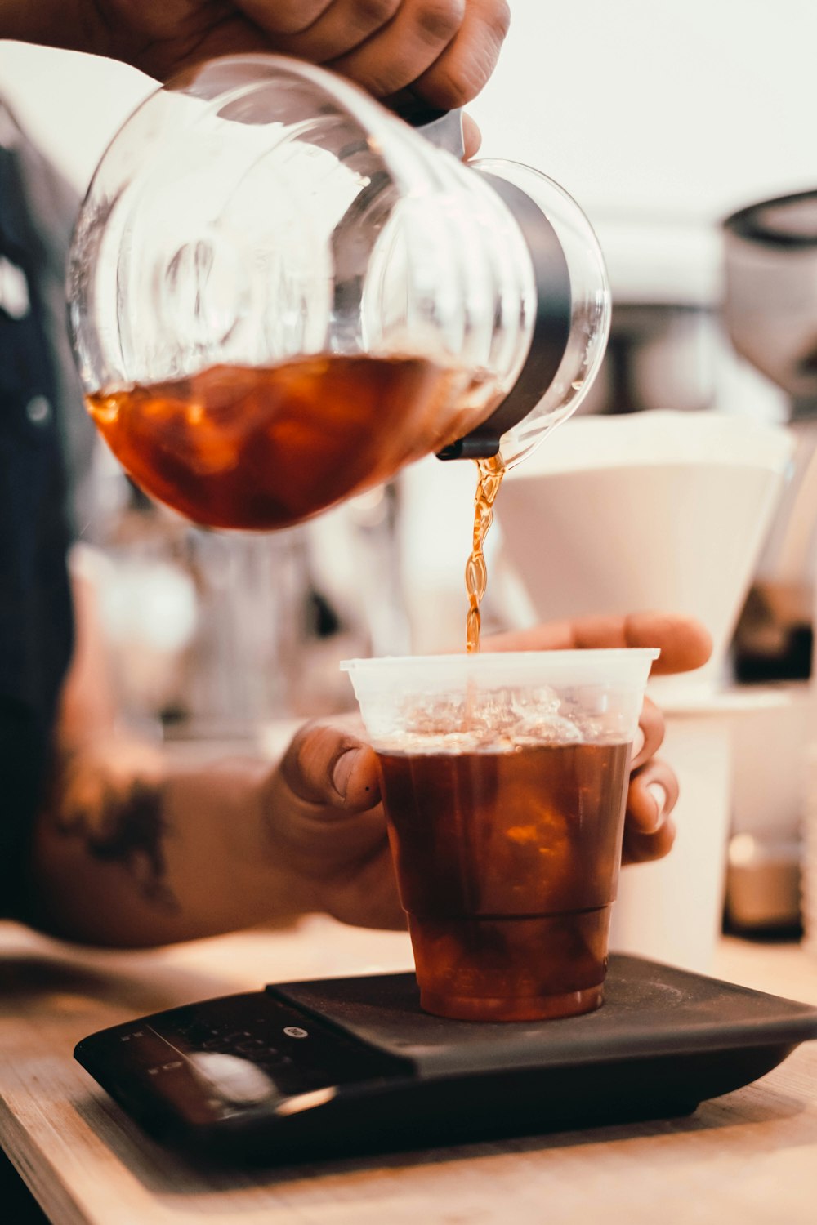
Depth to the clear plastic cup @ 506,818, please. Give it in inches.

It's 20.7 inches away.

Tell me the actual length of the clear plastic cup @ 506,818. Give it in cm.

Roughly 10.6 centimetres.

